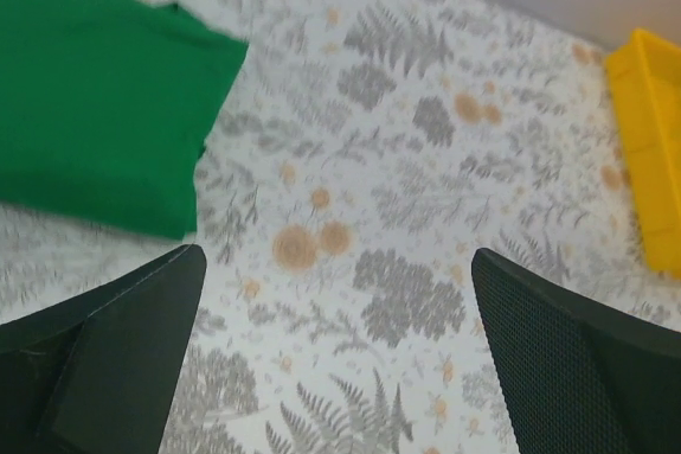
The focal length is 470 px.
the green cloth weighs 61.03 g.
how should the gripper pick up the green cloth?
pinch it gently at an edge or corner and lift slowly so it doesn't bunch up.

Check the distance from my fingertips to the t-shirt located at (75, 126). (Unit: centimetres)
26.4

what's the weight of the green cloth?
61.03 g

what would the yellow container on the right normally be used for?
it would normally be used for holding or storing things.

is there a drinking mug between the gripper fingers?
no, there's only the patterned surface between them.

